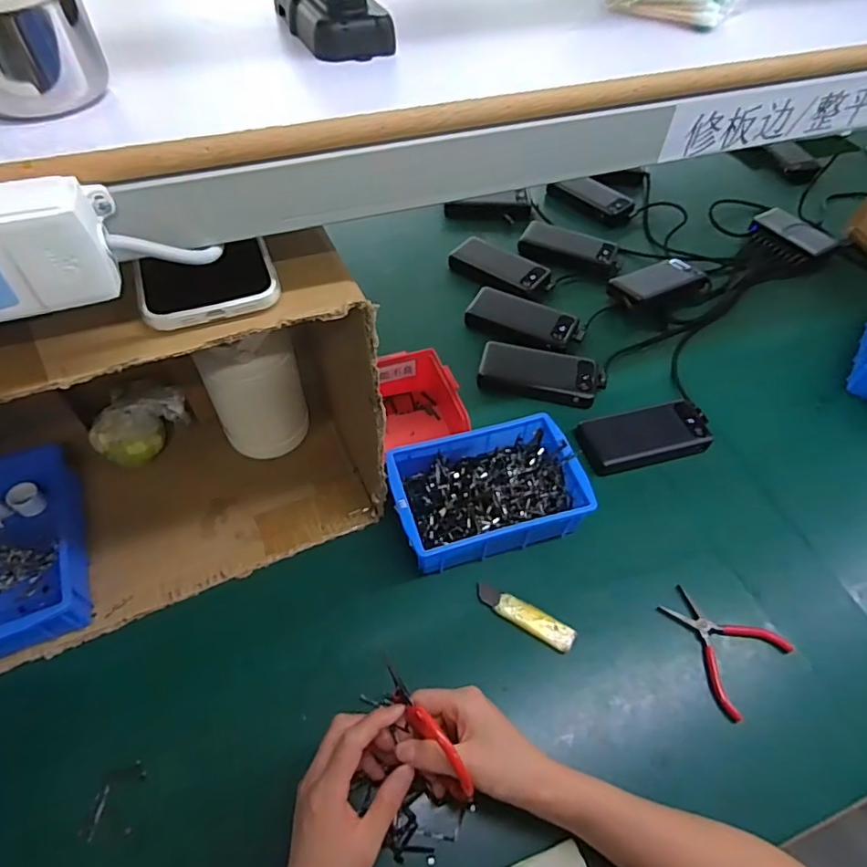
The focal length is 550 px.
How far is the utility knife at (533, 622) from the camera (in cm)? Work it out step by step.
Edges: (477, 587), (572, 645)
Physical span across the line of sight ≈ 11.5 cm
Span in pixels = √((572 − 477)² + (645 − 587)²) = 111 px
Distance = focal length × physical span ÷ span in pixels = 550 × 11.5 ÷ 111 = 57.0 cm
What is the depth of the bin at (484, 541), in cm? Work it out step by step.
Edges: (398, 519), (582, 466)
Physical span across the line of sight ≈ 21.5 cm
Span in pixels = √((582 − 398)² + (519 − 466)²) = 191 px
Distance = focal length × physical span ÷ span in pixels = 550 × 21.5 ÷ 191 = 61.9 cm
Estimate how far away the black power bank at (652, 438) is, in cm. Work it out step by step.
Edges: (581, 451), (707, 422)
Physical span across the line of sight ≈ 16.2 cm
Span in pixels = √((707 − 581)² + (451 − 422)²) = 129 px
Distance = focal length × physical span ÷ span in pixels = 550 × 16.2 ÷ 129 = 69.1 cm
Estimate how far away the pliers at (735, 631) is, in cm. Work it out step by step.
Edges: (678, 585), (740, 723)
Physical span across the line of sight ≈ 15.3 cm
Span in pixels = √((740 − 678)² + (723 − 585)²) = 151 px
Distance = focal length × physical span ÷ span in pixels = 550 × 15.3 ÷ 151 = 55.7 cm
